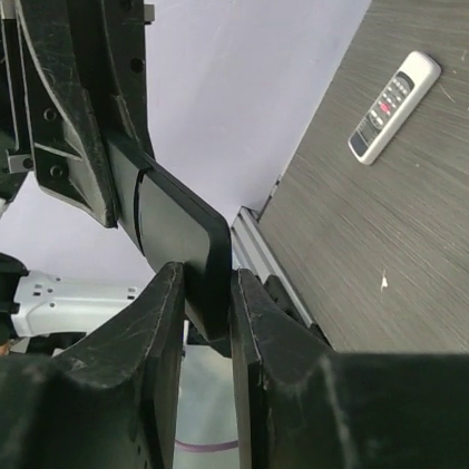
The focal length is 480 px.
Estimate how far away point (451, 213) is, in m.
0.445
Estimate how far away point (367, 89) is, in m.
0.631
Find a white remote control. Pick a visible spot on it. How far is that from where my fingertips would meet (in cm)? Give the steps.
Where the fingertips would meet: pixel (207, 271), depth: about 14.9 cm
White remote control: pixel (413, 80), depth: about 52.4 cm
Ahead = object depth - fingertip depth = 52.4 - 14.9 = 37.5 cm
Right of the fingertips: about 21.7 cm
Down from the fingertips: about -16.6 cm
Distance = sqrt(ahead^2 + right^2 + down^2) = sqrt(37.5^2 + 21.7^2 + (-16.6)^2) = 46.4 cm
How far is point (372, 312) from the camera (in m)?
0.501
